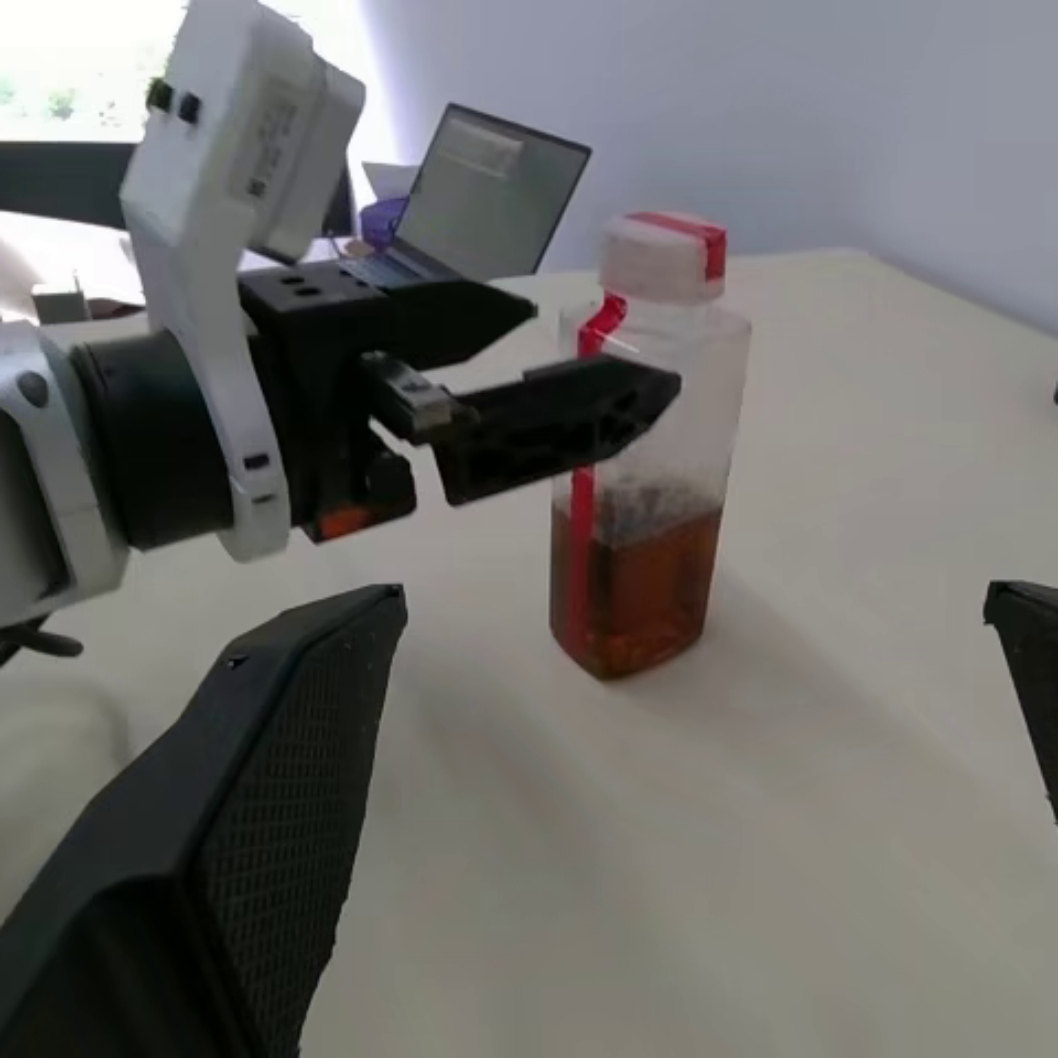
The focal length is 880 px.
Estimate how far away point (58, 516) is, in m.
0.166
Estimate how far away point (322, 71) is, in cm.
15.6
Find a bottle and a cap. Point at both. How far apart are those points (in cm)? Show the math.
Bottle: at (633, 516), depth ≈ 28.4 cm
Cap: at (657, 254), depth ≈ 24.7 cm
Gap in the image plane ≈ 7.4 cm
Depth gap = 28.4 - 24.7 = 3.7 cm
Distance = √(gap in the image plane² + depth gap²) = √(7.4² + 3.7²) = 8.3 cm
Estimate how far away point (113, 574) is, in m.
0.176
